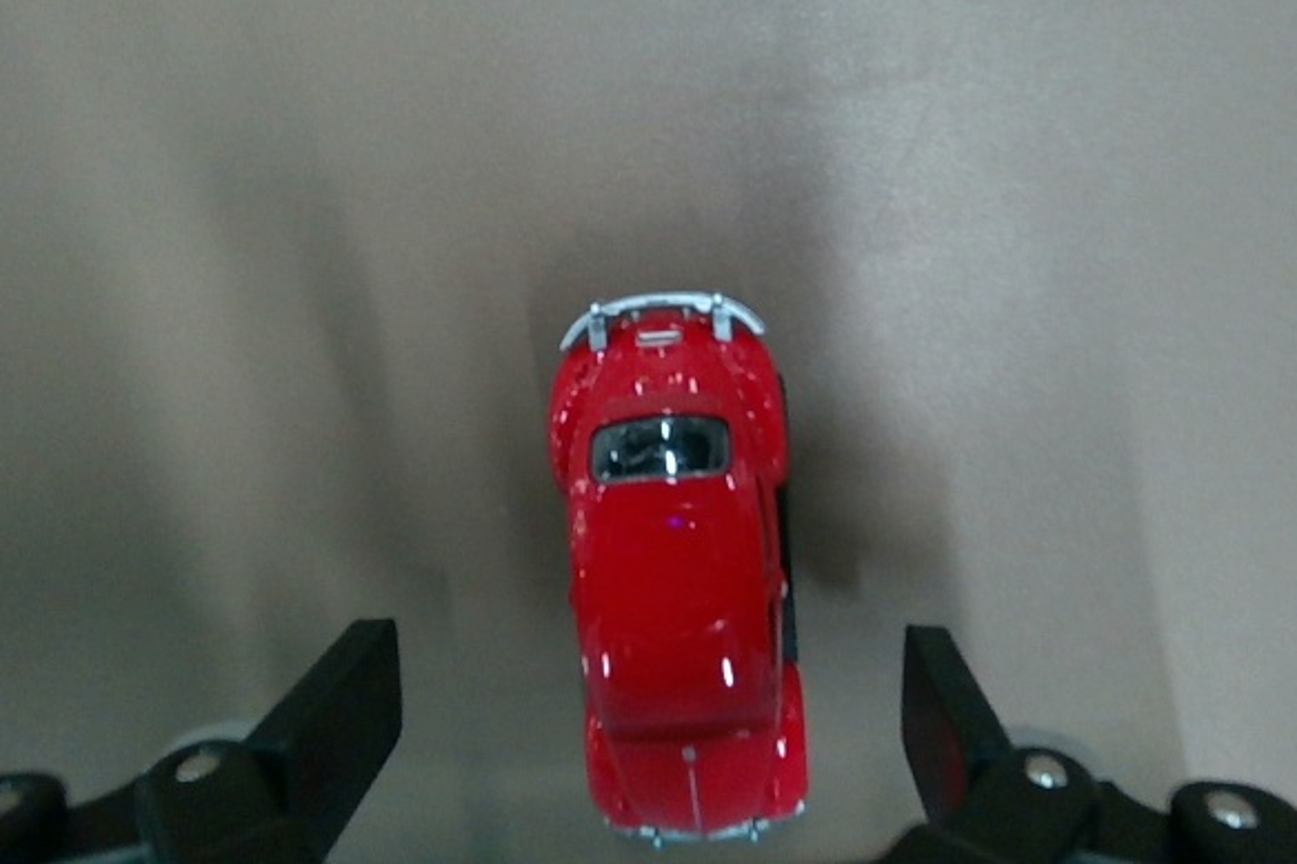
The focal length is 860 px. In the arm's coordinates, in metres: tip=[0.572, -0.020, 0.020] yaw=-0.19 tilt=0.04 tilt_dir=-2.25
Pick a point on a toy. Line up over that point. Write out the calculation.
Toy: pixel (671, 578)
Spot straight below the gripper: (659, 647)
Offset right in the image ≈ 0.005 m
Offset up in the image ≈ 0.027 m
Image right, in the arm's axes = (cos(yaw), sin(yaw)) = (cos(-0.19), sin(-0.19)) = (0.982, -0.189)
Image up, in the arm's axes = (-sin(yaw), cos(yaw)) = (0.189, 0.982)
Move = offset right * image right + offset up * image up = 0.005 * (0.982, -0.189) + 0.027 * (0.189, 0.982) = (0.010, 0.026) m
Goal = tip + move = (0.572, -0.020) + (0.010, 0.026) = (0.582, 0.006) m
Distance to move = sqrt(0.010^2 + 0.026^2) = 0.028 m
Lined up already (within 0.02 m)? 0.028 >= 0.02, so no
